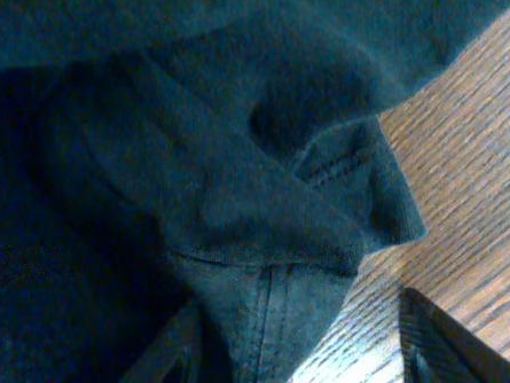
Lining the jaws up with the dark cloth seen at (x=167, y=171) requires a translation of 2.8 centimetres left and 3.8 centimetres up.
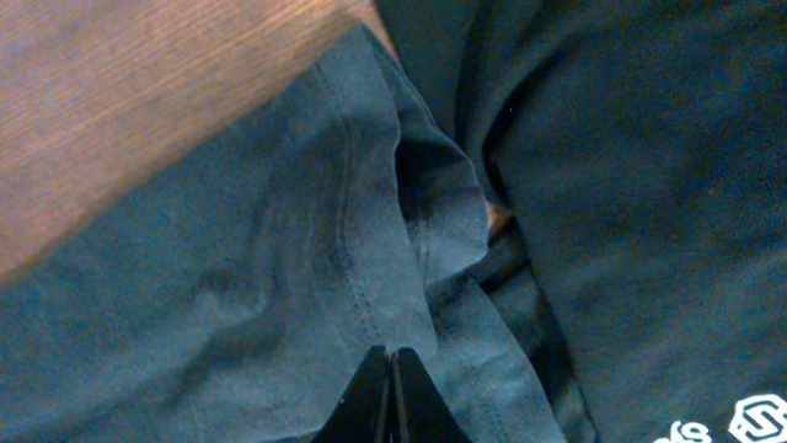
Lining the jaws up with the dark cloth seen at (x=608, y=100) requires a translation of 7.7 centimetres right and 5.1 centimetres up.
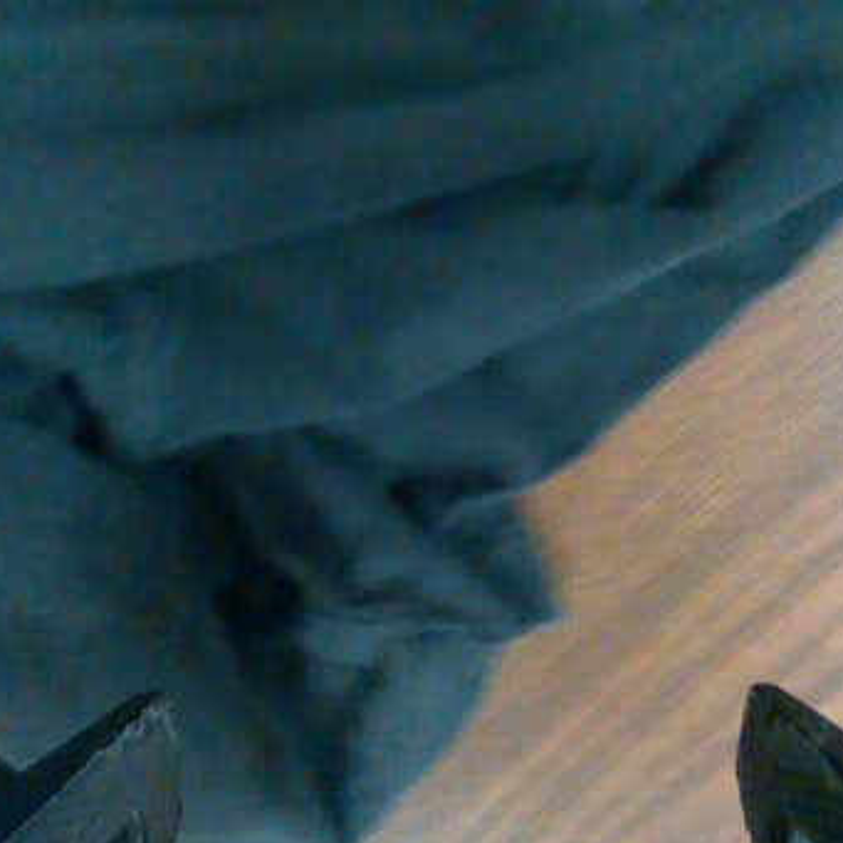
Lining the jaws up with the dark cloth seen at (x=179, y=285) requires a translation of 6.1 centimetres left and 2.8 centimetres up.
